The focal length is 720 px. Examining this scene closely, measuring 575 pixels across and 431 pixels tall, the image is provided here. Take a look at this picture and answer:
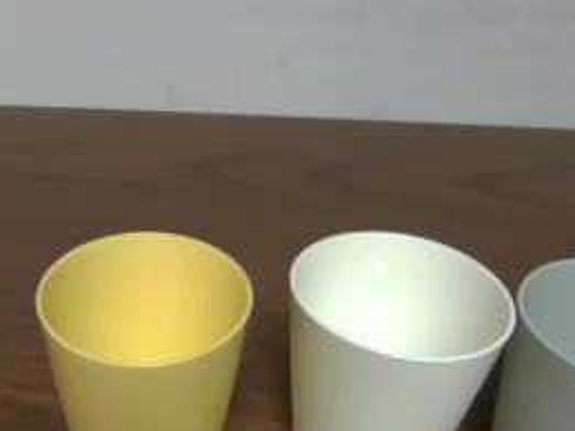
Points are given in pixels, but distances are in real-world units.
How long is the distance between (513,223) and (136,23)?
305mm

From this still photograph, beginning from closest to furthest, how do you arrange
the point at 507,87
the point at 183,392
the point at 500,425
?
the point at 183,392 < the point at 500,425 < the point at 507,87

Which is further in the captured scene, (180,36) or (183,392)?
(180,36)

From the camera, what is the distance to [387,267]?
0.30 metres

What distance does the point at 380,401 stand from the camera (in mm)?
243

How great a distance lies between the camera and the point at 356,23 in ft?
1.86

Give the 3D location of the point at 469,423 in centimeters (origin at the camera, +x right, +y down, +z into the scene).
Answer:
(7.8, 9.2, 32.6)

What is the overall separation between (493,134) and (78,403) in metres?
0.45

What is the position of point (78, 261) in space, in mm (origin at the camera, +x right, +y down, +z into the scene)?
(-79, 17, 262)

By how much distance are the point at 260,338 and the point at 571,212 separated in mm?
250

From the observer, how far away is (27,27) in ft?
1.80

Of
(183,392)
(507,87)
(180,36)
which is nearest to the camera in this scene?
(183,392)

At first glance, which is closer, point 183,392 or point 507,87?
point 183,392

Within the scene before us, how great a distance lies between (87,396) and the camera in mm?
229

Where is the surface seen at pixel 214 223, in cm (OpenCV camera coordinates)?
(-4.7, 0.5, 45.3)

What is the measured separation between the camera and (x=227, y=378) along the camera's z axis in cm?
24.9

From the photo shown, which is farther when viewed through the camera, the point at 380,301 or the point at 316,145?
the point at 316,145

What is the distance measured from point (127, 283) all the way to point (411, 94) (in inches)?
14.68

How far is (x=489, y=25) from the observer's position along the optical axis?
57.5 centimetres

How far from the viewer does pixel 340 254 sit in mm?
291

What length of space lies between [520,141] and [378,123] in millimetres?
107

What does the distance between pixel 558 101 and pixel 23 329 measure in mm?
452

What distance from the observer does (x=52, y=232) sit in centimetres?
42.6
